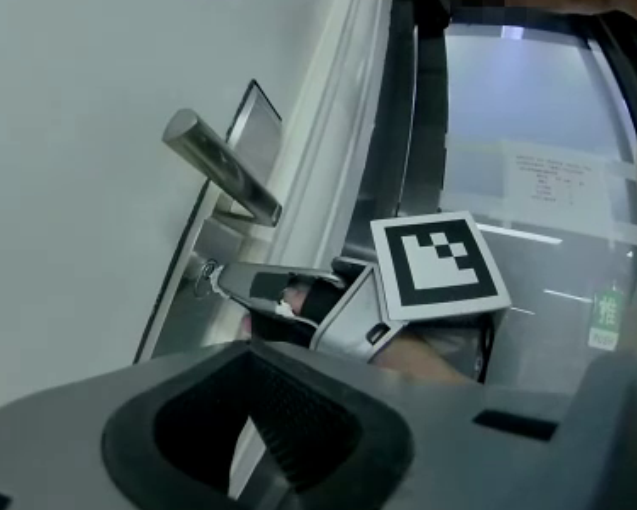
<question>Camera-to-spot at 272,325 range?</question>
<answer>0.196 meters, roughly.</answer>
<question>what is the distance from camera to the spot at 87,335 minus the distance to the spot at 84,130</question>
<answer>Just about 0.035 meters.</answer>
<question>How far is the spot at 131,345 from me, looking through this camera?</question>
<answer>Looks like 0.170 meters.</answer>
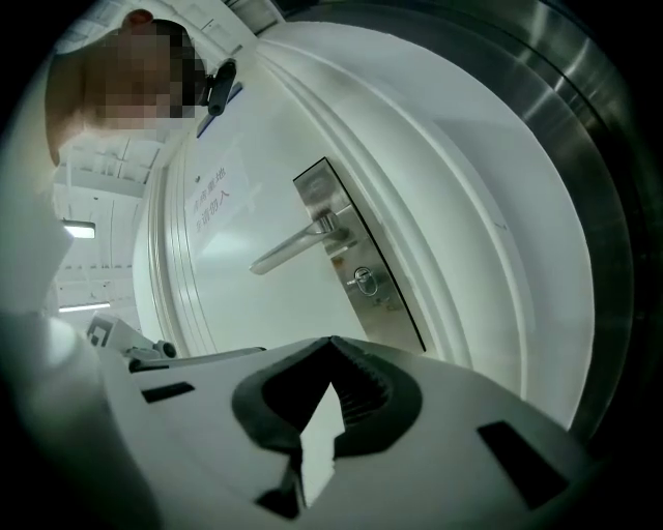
<question>Camera-to-spot at 348,271 range?</question>
<answer>0.210 meters, roughly.</answer>
<question>what is the distance from camera to the spot at 288,137 minus the distance to the spot at 414,303</question>
<answer>Just about 0.076 meters.</answer>
<question>How far is the spot at 204,323 from me, looking through this camera?</question>
<answer>Looks like 0.370 meters.</answer>
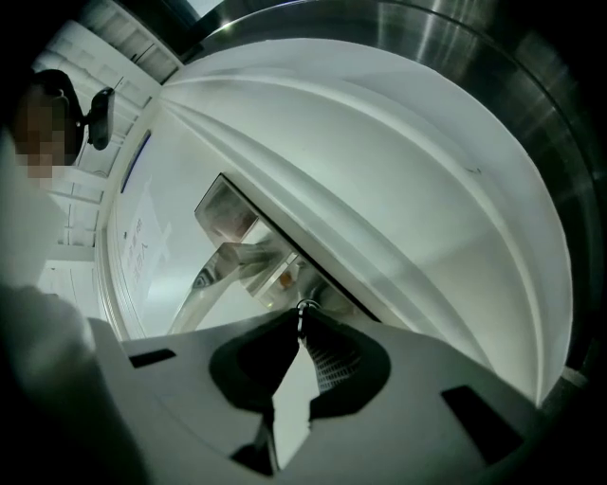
<question>Camera-to-spot at 381,277 range?</question>
<answer>0.093 meters, roughly.</answer>
<question>what is the distance from camera to the spot at 254,164 minus the distance to the spot at 436,268</question>
<answer>Just about 0.046 meters.</answer>
<question>How far is the spot at 282,167 from me, looking through this camera?</question>
<answer>Looks like 0.112 meters.</answer>
